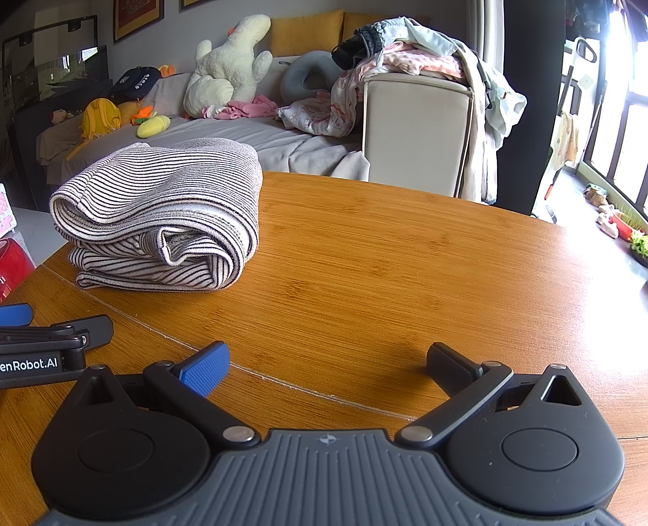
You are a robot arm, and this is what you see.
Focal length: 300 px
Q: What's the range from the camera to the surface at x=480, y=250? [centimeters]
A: 23.8 centimetres
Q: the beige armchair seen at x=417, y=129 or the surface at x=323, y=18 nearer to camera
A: The beige armchair seen at x=417, y=129
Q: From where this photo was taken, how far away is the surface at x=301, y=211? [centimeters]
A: 28.3 centimetres
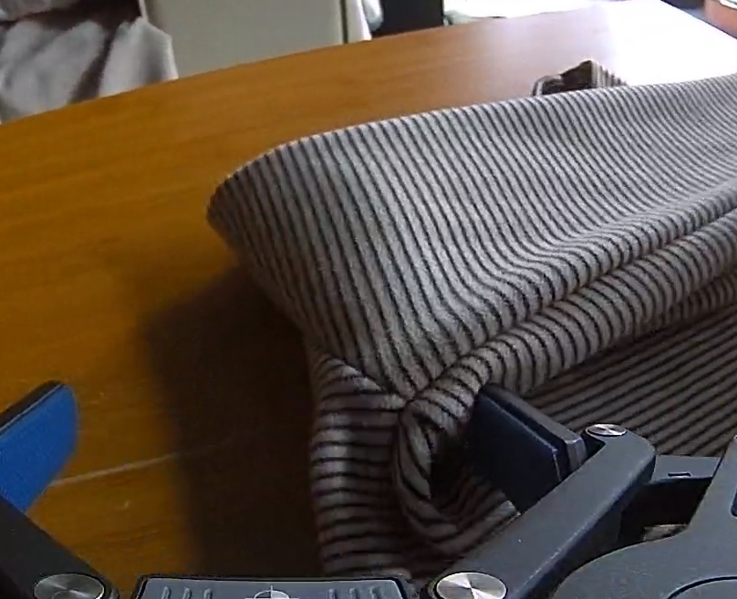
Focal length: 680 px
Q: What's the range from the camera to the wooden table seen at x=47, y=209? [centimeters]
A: 28.5 centimetres
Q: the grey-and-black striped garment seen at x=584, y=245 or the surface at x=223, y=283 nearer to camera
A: The grey-and-black striped garment seen at x=584, y=245
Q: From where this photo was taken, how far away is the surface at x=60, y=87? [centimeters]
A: 67.3 centimetres
